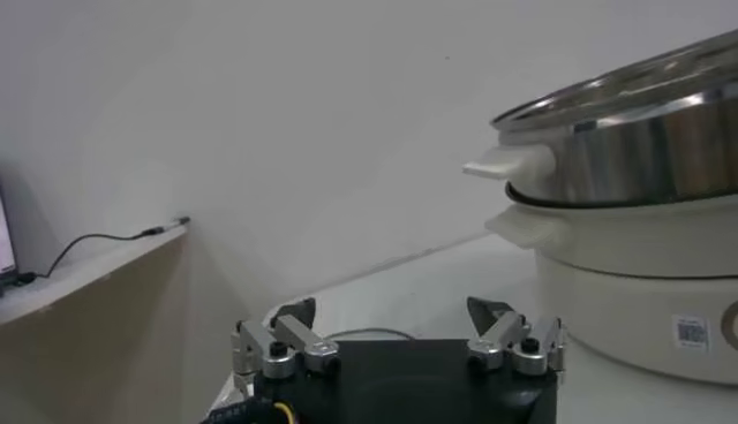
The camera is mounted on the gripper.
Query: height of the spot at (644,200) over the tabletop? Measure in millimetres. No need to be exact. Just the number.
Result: 150
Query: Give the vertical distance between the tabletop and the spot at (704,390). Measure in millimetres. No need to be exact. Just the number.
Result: 0
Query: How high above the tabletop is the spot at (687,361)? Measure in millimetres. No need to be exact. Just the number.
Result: 30
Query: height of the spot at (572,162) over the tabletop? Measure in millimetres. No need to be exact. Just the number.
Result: 180
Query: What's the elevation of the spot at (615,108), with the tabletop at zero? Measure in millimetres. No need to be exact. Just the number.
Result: 211
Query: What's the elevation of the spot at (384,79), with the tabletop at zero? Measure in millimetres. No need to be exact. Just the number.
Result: 324
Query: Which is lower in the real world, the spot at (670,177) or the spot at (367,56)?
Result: spot at (670,177)
